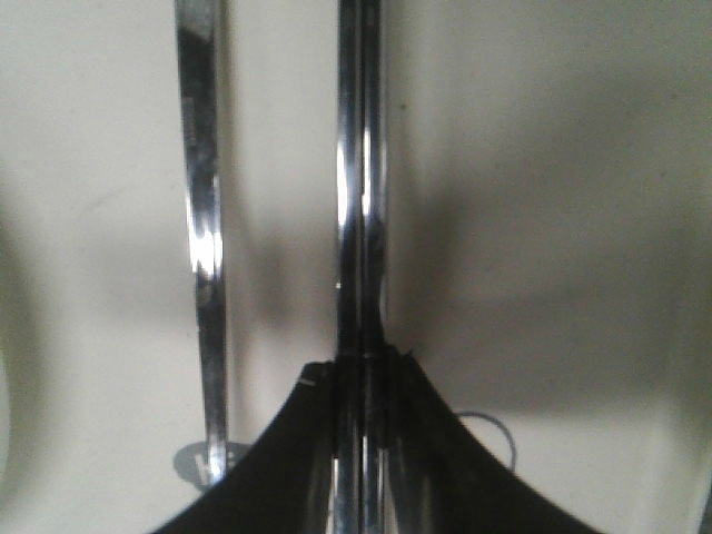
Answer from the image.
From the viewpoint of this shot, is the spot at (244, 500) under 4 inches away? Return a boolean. True
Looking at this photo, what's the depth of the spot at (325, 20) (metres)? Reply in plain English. Seen from the camera, the spot at (325, 20) lies at a depth of 0.111 metres.
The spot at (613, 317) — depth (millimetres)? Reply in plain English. The spot at (613, 317) appears at a camera distance of 125 millimetres.
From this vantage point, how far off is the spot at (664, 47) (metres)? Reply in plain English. The depth of the spot at (664, 47) is 0.107 metres.
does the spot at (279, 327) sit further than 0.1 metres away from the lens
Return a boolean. True
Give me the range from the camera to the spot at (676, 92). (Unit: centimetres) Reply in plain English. The spot at (676, 92) has a depth from the camera of 11.0 centimetres.
